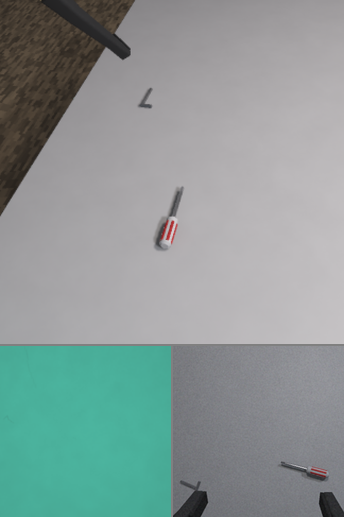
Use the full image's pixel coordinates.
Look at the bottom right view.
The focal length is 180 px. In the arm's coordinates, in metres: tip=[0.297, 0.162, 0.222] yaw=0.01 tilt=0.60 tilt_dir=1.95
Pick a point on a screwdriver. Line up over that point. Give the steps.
Screwdriver: pixel (311, 470)
Where the gripper would land, going straight down: (302, 480)
Offset right in the picture ≈ 0.020 m
Offset up in the picture ≈ 0.023 m
Picture right, in the arm's axes = (cos(yaw), sin(yaw)) = (cos(0.01), sin(0.01)) = (1.000, 0.010)
Picture up, in the arm's axes = (-sin(yaw), cos(yaw)) = (-0.010, 1.000)
Move = offset right × picture right + offset up × picture up = 0.020 × (1.000, 0.010) + 0.023 × (-0.010, 1.000) = (0.020, 0.023) m
New position = tip + move = (0.297, 0.162) + (0.020, 0.023) = (0.317, 0.185) m
Distance to move = √(0.020² + 0.023²) = 0.030 m
Already lined up (within 0.02 m)? 0.030 ≥ 0.02, so no
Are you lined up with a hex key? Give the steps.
Hex key: pixel (191, 485)
Where the gripper would land, going straight down: (302, 480)
Offset right in the picture ≈ -0.299 m
Offset up in the picture ≈ -0.021 m
Picture right, in the arm's axes = (cos(yaw), sin(yaw)) = (cos(0.01), sin(0.01)) = (1.000, 0.010)
Picture up, in the arm's axes = (-sin(yaw), cos(yaw)) = (-0.010, 1.000)
Move = offset right × picture right + offset up × picture up = -0.299 × (1.000, 0.010) + (-0.021) × (-0.010, 1.000) = (-0.299, -0.024) m
New position = tip + move = (0.297, 0.162) + (-0.299, -0.024) = (-0.002, 0.138) m
Distance to move = √((-0.299)² + (-0.024)²) = 0.300 m
Lined up (within 0.02 m)? 0.300 ≥ 0.02, so no
